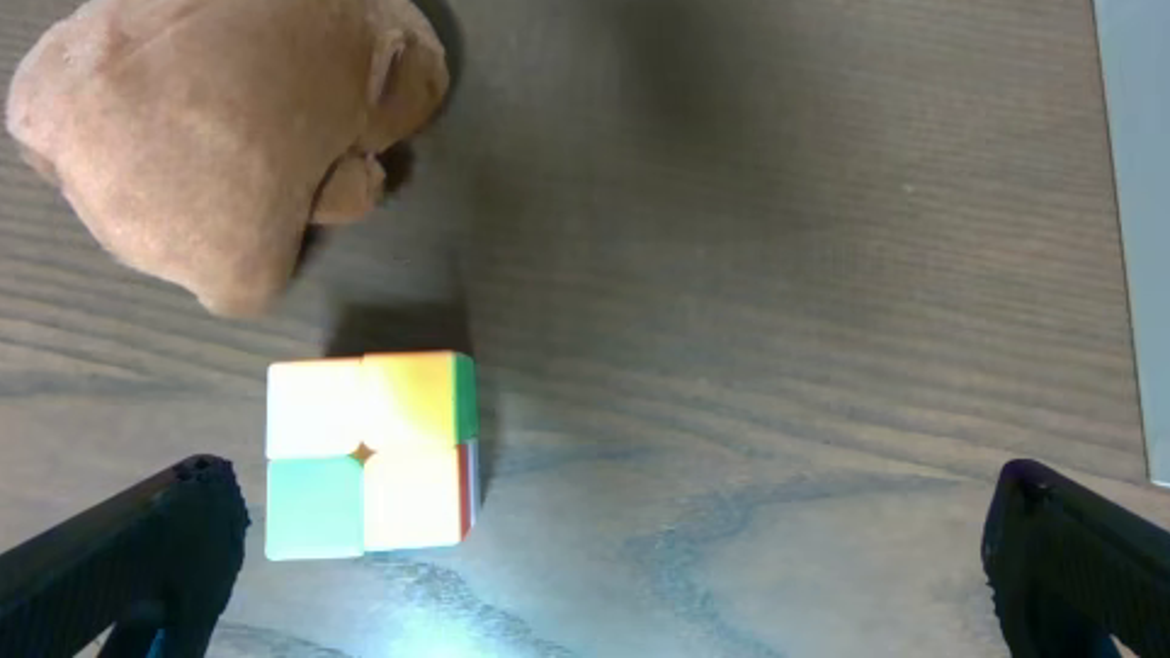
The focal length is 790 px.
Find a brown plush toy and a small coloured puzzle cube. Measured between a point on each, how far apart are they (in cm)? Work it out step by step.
Brown plush toy: at (217, 91), depth ≈ 18.8 cm
Small coloured puzzle cube: at (372, 416), depth ≈ 20.4 cm
Gap in the image plane ≈ 8.8 cm
Depth gap = 20.4 - 18.8 = 1.6 cm
Straight-line distance = √(gap in the image plane² + depth gap²) = √(8.8² + 1.6²) = 8.9 cm
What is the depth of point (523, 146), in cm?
27.4
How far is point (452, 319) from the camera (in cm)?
26.1
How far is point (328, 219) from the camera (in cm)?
23.5
